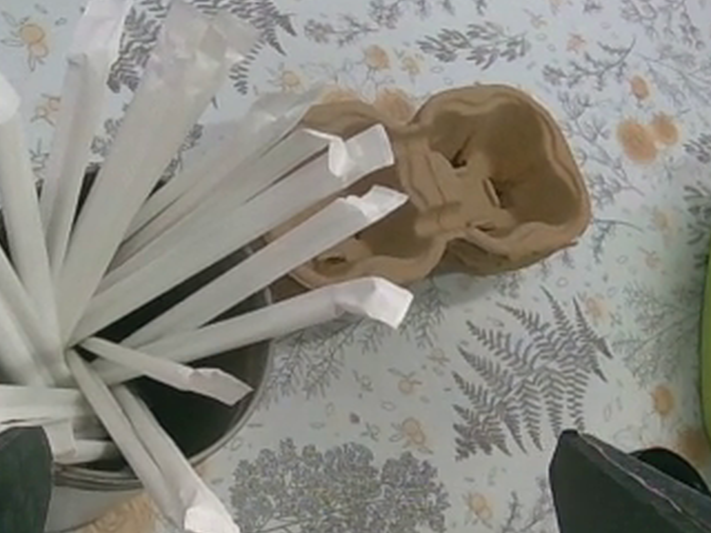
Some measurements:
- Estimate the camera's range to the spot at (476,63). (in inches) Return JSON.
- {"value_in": 25.3}
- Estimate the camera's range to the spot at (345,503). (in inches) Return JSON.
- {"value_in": 18.1}
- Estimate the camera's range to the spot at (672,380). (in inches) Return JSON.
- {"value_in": 24.4}
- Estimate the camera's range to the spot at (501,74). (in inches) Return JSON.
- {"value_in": 25.7}
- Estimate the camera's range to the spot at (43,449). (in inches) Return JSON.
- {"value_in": 5.6}
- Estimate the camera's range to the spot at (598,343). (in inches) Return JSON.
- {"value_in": 23.6}
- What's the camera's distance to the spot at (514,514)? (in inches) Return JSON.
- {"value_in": 20.1}
